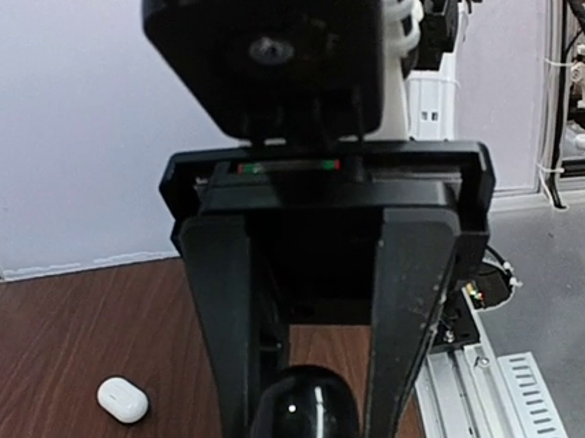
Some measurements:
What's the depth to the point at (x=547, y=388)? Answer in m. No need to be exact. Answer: 0.38 metres
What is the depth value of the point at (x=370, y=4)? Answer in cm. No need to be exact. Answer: 6 centimetres
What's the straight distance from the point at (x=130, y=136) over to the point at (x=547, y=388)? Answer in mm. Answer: 628 millimetres
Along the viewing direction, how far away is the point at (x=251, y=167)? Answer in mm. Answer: 139 millimetres
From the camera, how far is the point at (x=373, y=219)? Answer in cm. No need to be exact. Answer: 13 centimetres
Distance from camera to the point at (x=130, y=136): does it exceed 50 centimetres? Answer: Yes
